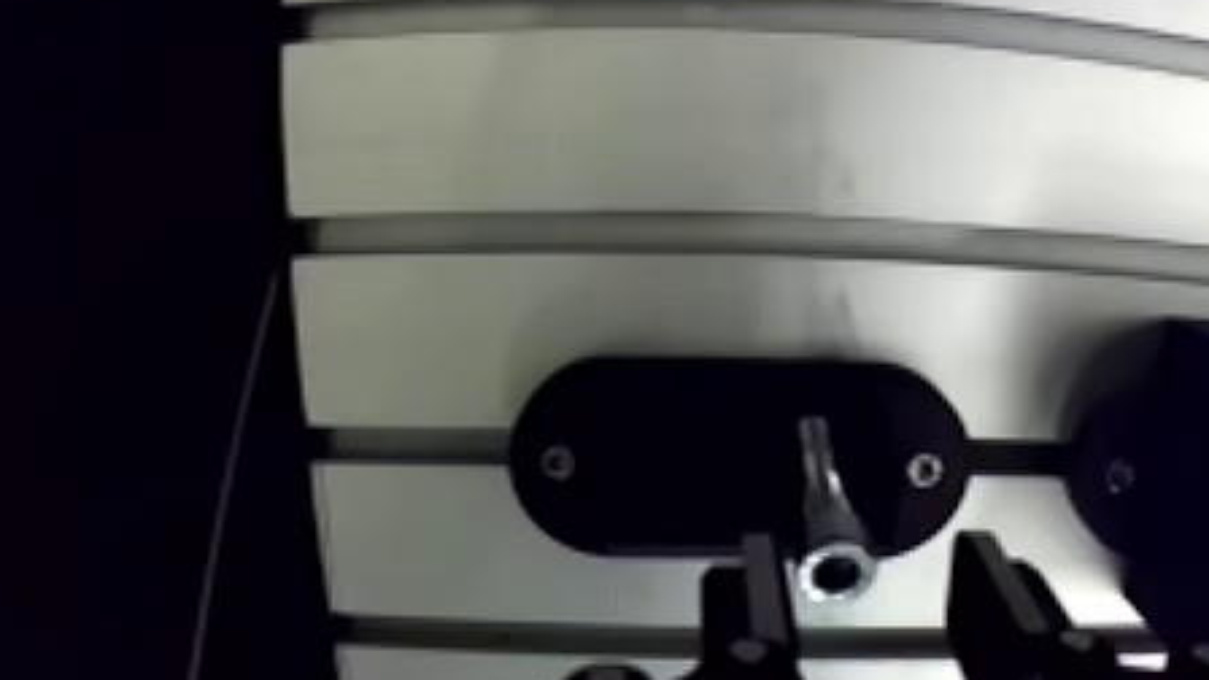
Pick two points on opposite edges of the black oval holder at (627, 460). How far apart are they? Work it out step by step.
Real span ≈ 10.3 cm
Opposite edges: (508, 457), (967, 457)
Span in pixels = 967 − 508 = 459 px
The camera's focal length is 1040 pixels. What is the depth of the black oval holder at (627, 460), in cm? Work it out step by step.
Distance from the camera = focal length × real span ÷ span in pixels = 1040 × 10.3 ÷ 459 = 23.3 cm
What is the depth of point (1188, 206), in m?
0.219
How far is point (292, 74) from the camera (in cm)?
21.0
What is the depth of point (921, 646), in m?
0.263
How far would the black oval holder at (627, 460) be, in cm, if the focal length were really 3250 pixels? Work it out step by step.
Distance from the camera = focal length × real span ÷ span in pixels = 3250 × 10.3 ÷ 459 = 72.9 cm
